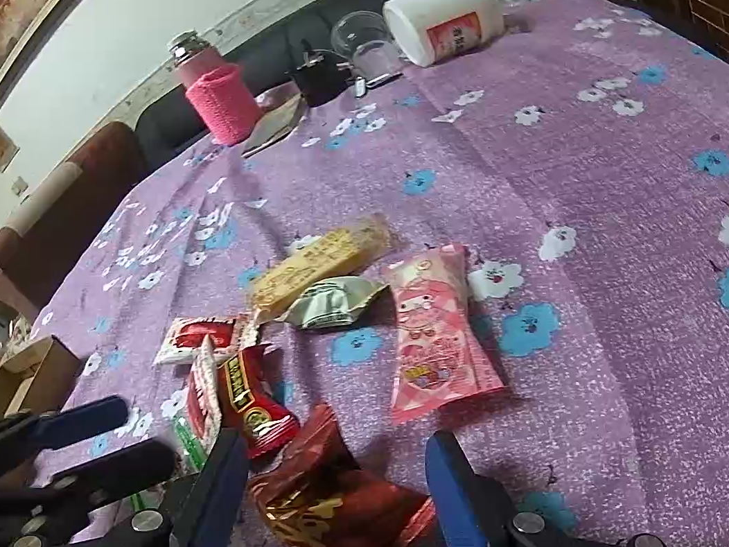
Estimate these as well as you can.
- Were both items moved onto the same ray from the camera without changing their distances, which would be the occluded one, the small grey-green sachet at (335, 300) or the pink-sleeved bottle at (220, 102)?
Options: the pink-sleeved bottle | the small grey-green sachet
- the pink-sleeved bottle
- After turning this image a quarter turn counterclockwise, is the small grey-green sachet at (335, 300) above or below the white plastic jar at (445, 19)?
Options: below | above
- below
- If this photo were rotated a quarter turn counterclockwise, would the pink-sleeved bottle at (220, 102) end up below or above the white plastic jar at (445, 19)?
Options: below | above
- below
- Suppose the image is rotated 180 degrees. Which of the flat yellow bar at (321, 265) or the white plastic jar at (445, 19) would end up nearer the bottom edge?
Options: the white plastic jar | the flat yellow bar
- the white plastic jar
